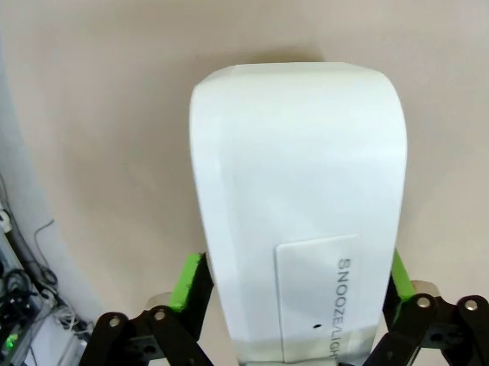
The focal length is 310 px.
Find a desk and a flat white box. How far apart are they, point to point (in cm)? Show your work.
Desk: at (95, 81), depth ~ 11.9 cm
Flat white box: at (297, 168), depth ~ 6.9 cm
Difference across the image ~ 9.3 cm
Depth difference = 11.9 - 6.9 = 5.0 cm
Total distance = sqrt(difference across the image**2 + depth difference**2) = sqrt(9.3**2 + 5.0**2) = 10.6 cm
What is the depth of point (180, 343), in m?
0.080
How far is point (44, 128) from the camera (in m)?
0.126
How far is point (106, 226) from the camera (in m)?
0.150
